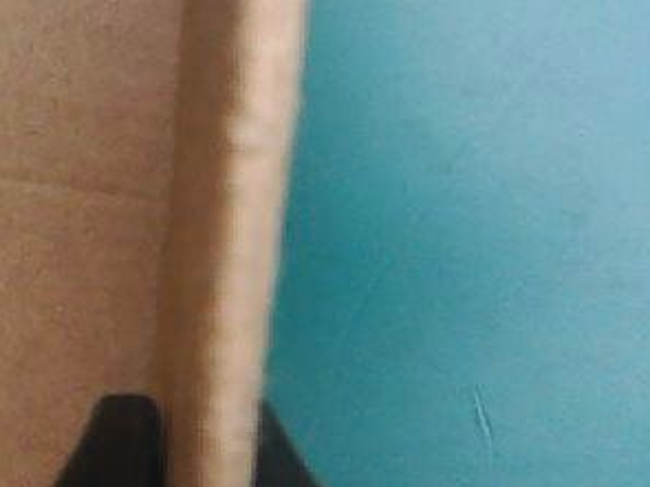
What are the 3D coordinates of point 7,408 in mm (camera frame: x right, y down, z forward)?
(-54, 28, 182)

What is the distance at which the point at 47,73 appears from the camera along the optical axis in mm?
170

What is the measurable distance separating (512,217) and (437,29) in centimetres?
3.4

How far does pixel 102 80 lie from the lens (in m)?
0.17

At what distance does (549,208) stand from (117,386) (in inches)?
3.07

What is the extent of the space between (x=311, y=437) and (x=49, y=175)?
0.07 metres

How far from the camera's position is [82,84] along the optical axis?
0.560 ft

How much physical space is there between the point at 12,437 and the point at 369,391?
0.06m

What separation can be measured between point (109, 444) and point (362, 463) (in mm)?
98

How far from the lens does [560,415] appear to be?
0.20 meters

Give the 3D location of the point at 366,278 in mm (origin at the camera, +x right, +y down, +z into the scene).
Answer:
(7, 6, 190)

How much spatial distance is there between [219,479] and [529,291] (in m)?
0.11

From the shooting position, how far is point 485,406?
0.640 feet

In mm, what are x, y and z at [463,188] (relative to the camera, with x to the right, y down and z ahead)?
(23, -9, 188)

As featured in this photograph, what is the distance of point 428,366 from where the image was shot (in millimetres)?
193

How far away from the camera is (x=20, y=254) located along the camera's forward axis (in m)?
0.18

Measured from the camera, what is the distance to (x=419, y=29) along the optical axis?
7.19 inches

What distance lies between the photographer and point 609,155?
0.19 metres
